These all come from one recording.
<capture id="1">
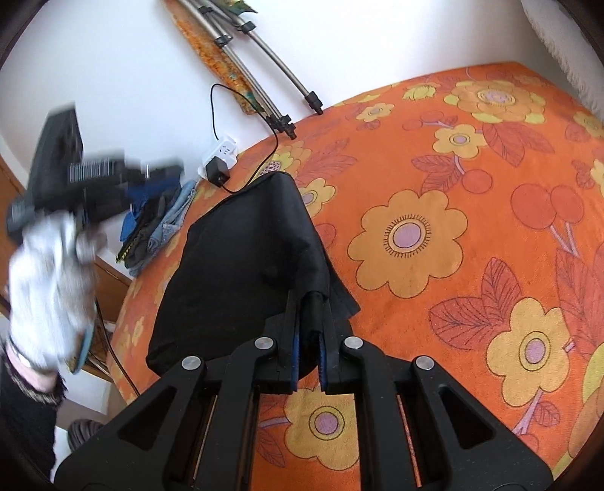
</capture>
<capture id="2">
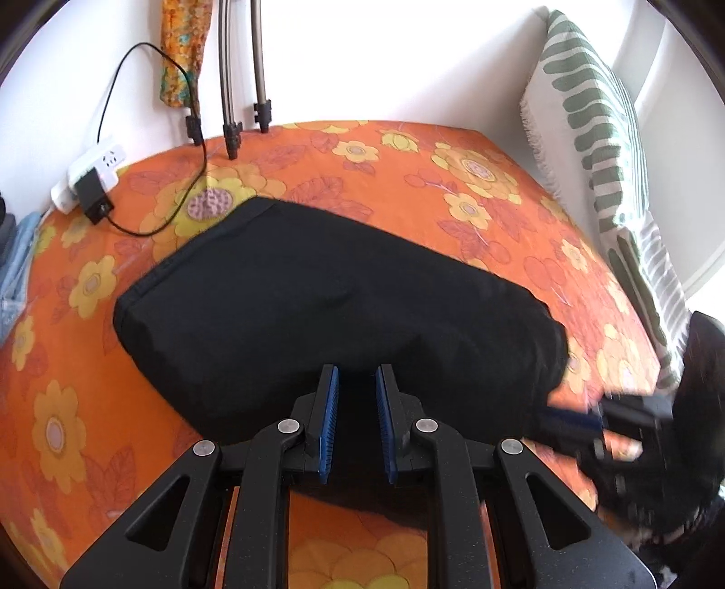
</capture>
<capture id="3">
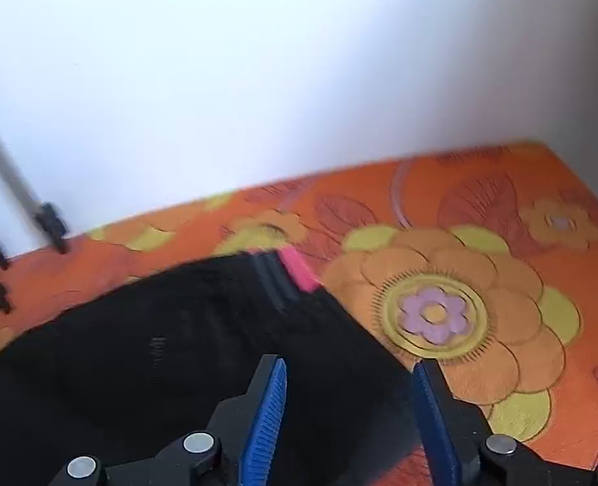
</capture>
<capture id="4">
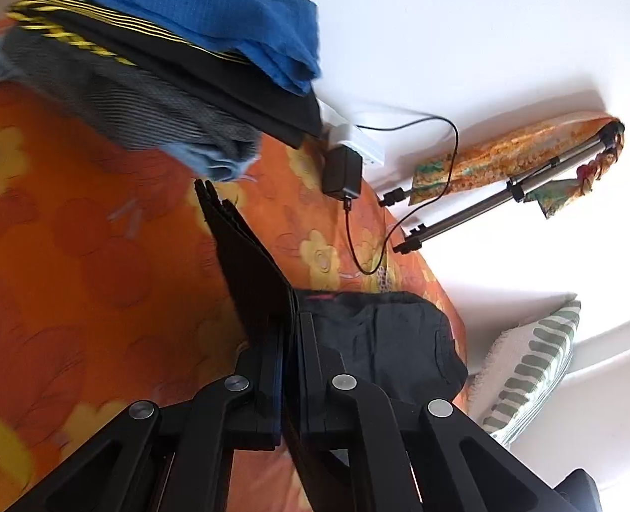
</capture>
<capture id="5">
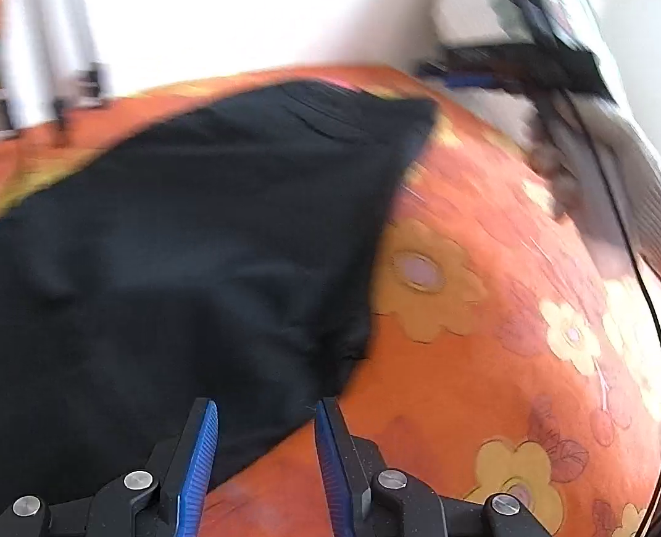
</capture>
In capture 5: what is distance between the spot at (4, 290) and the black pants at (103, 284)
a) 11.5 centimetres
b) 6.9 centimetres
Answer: b) 6.9 centimetres
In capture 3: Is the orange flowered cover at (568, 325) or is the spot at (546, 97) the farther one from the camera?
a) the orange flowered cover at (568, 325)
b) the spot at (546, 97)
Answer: b) the spot at (546, 97)
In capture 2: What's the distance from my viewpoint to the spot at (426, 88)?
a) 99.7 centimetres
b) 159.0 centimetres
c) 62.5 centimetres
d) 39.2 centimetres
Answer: d) 39.2 centimetres
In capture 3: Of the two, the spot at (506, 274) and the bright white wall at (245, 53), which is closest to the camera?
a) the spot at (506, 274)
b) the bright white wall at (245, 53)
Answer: a) the spot at (506, 274)
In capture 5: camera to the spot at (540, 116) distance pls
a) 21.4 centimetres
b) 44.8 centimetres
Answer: a) 21.4 centimetres
